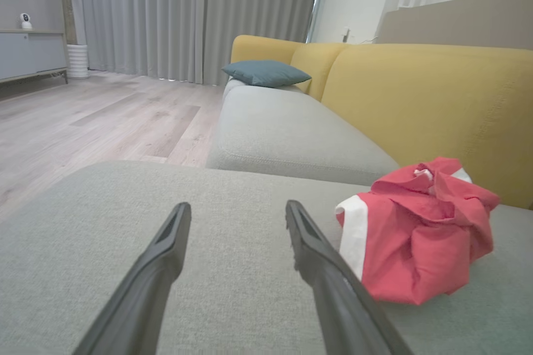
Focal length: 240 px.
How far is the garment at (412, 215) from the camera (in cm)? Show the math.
Real size ≈ 12.7 cm
Edge pixels: (387, 174), (458, 289)
Size in the image = √((458 − 387)² + (289 − 174)²) = 135 px
Distance = focal length × real size / size in the image = 240 × 12.7 / 135 = 22.6 cm
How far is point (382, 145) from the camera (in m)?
0.85
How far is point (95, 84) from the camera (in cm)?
267.6
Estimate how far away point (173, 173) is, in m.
0.42
